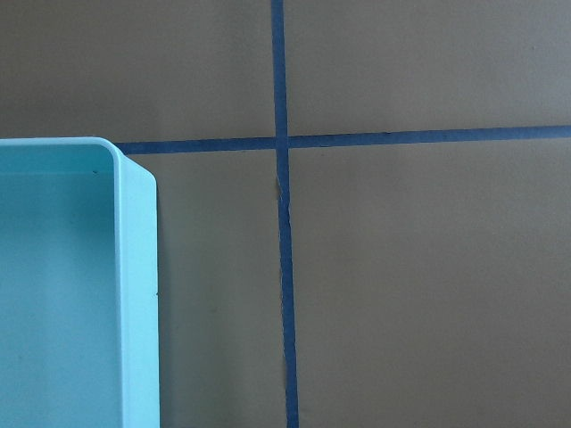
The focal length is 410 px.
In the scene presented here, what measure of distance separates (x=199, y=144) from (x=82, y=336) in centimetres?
18.7

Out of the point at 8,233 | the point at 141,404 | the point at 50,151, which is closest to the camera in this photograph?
the point at 50,151

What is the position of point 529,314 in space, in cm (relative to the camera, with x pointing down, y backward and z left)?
(8.8, -35.5, -21.1)

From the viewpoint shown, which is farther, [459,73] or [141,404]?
[459,73]

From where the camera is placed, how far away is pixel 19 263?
0.341 m

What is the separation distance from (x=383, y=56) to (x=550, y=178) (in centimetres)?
17.8

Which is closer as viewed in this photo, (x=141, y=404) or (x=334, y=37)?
(x=141, y=404)

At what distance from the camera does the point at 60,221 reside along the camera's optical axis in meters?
0.342

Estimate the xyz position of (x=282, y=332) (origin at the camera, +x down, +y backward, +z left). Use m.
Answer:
(0.103, -0.352, 0.003)

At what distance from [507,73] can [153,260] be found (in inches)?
13.29

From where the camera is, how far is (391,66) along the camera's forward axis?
0.351 m

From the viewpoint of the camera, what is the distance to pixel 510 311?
1.164 feet

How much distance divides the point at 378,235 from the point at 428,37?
175 mm

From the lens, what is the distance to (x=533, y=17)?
0.353 metres

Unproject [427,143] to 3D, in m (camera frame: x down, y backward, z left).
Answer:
(-0.059, -0.352, -0.122)

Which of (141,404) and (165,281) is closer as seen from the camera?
(141,404)

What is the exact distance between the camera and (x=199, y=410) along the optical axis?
351 millimetres

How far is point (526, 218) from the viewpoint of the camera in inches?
13.95

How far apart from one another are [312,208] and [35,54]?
0.880 ft

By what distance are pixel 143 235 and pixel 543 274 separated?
0.334 m

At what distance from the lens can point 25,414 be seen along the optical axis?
339 millimetres

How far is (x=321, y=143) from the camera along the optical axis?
1.152 feet

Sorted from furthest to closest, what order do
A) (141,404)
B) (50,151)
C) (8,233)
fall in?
(8,233) → (141,404) → (50,151)
